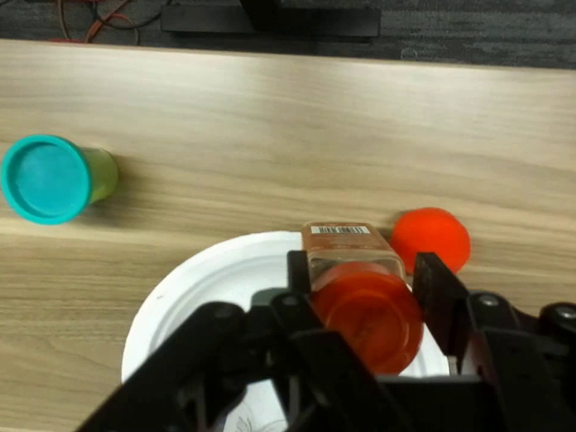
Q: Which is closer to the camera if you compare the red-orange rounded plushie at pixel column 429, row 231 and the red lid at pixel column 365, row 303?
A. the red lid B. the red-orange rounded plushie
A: A. the red lid
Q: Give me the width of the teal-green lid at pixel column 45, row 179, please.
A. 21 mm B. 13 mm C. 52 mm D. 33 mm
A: C. 52 mm
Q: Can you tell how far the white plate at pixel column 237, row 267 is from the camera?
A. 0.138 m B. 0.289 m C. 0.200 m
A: B. 0.289 m
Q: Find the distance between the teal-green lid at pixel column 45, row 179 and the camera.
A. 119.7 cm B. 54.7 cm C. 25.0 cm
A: C. 25.0 cm
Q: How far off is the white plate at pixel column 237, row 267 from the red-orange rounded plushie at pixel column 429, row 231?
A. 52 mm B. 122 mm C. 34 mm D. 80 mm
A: B. 122 mm
